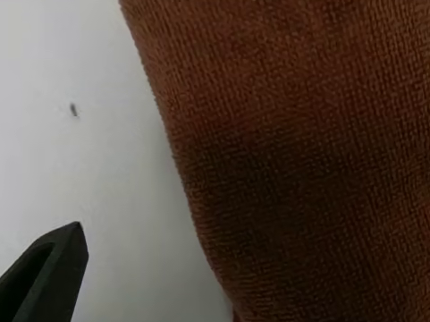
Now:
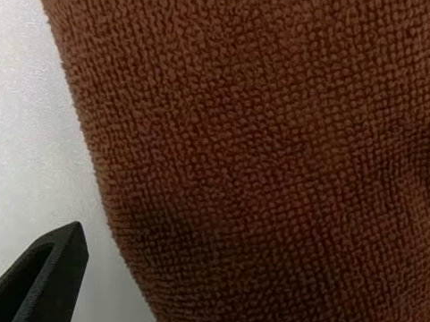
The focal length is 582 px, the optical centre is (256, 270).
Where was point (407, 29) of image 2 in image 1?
[415, 83]
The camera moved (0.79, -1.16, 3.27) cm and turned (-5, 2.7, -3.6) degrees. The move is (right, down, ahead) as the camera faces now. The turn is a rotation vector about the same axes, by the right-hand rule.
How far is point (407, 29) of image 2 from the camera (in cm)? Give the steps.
Match in image 1: (415, 83)
Lens distortion: small
Without the rotation = (415, 83) rotated by (5, -2.7, 3.6) degrees = (404, 38)
Parallax in y = 38 - 29 = 9 px, too small to triangulate
Estimated depth ~ 8.5 cm
